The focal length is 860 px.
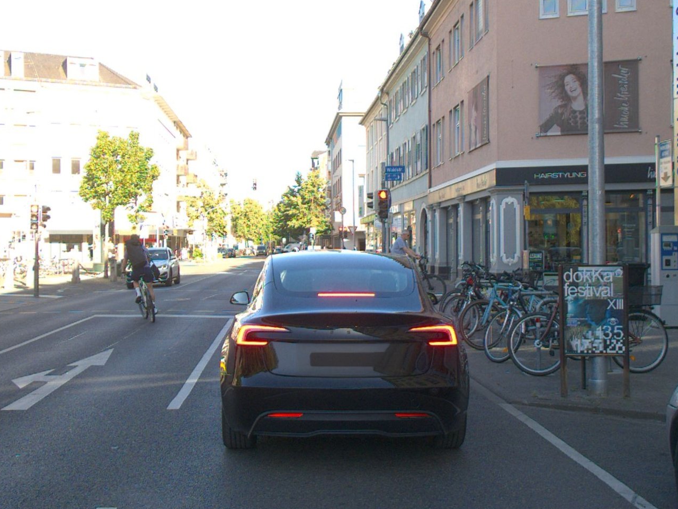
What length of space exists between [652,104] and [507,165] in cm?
461

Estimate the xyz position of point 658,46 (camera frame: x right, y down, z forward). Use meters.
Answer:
(9.67, -5.99, 26.14)

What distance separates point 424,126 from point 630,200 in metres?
13.3

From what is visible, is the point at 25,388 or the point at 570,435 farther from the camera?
the point at 25,388

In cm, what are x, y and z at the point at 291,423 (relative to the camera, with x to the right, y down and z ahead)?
(-31, 106, 566)

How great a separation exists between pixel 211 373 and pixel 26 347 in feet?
15.4

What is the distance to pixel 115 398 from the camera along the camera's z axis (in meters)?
8.58

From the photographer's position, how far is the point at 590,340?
8631 millimetres

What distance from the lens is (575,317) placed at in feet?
28.3

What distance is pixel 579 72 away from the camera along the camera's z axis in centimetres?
2681

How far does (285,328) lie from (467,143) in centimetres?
2701

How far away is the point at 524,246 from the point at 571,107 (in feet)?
14.4

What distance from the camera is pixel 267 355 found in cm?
579

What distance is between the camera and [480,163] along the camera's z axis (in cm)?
3012

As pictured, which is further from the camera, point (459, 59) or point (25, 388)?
point (459, 59)

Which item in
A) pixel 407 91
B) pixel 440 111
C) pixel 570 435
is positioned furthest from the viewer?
pixel 407 91

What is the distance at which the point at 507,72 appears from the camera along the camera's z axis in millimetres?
27443

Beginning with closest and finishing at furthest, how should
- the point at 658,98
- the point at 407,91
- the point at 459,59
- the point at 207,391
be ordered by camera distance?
1. the point at 207,391
2. the point at 658,98
3. the point at 459,59
4. the point at 407,91

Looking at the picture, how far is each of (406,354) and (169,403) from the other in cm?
339

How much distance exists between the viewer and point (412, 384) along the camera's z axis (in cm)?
556

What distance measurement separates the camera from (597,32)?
860cm

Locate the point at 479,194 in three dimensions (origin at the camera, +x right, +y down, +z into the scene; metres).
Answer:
(4.96, -2.01, 30.32)

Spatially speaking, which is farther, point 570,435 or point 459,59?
point 459,59
